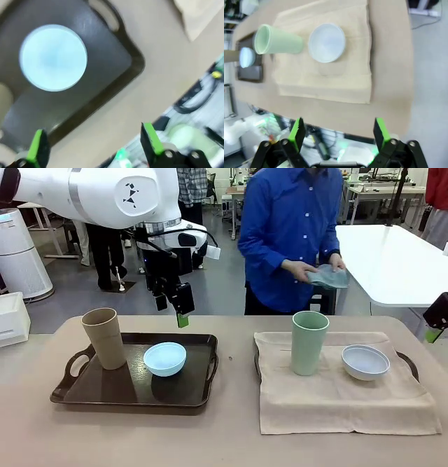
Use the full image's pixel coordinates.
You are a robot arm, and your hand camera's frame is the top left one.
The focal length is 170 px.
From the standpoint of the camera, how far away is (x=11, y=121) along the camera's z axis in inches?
13.97

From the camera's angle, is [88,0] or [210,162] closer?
[88,0]

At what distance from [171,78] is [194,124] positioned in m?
0.416

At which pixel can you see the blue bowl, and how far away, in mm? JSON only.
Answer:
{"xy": [53, 57], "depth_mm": 278}

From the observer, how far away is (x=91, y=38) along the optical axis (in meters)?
0.332

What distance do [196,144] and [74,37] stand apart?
0.645 m

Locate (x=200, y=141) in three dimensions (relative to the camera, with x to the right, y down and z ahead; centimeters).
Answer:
(36.6, 24.2, 61.9)

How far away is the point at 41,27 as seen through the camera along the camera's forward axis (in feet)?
0.990

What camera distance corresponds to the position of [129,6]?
1.072ft

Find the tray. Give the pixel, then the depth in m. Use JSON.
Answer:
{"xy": [102, 51], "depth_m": 0.347}

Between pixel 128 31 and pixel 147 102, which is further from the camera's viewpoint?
pixel 147 102

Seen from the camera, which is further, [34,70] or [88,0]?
[88,0]

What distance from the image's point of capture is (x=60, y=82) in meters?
0.294

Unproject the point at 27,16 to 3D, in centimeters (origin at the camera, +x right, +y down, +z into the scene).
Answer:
(-16.3, -13.1, 28.8)

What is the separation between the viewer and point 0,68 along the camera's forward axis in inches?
12.17

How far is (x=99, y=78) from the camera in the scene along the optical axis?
0.367 m

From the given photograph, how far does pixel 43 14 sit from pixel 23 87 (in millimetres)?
160

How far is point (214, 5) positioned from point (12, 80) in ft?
1.716

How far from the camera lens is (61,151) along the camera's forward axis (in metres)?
0.421
